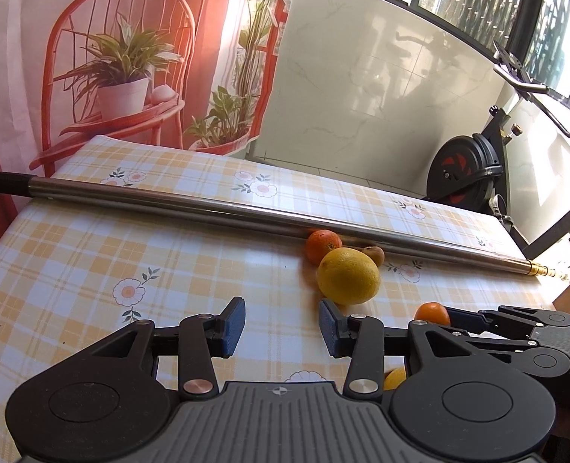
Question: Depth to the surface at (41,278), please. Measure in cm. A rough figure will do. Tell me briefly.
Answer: Looks like 20 cm.

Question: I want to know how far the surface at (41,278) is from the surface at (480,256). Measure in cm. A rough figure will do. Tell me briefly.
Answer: Roughly 57 cm in a straight line.

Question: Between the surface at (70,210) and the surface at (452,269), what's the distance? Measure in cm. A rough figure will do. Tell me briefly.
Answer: I'd say 52 cm.

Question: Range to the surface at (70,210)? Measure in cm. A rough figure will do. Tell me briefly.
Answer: 27 cm.

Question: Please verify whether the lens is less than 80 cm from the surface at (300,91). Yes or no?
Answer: No.

